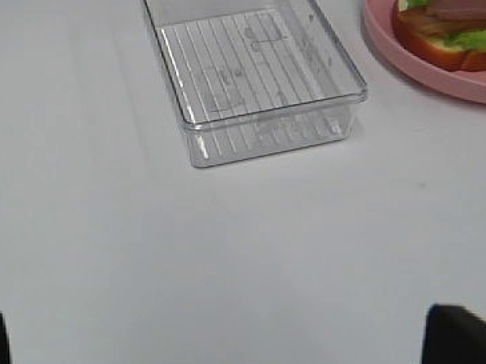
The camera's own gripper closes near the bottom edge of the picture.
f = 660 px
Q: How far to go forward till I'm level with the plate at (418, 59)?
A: 16.1 in
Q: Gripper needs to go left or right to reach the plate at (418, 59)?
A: right
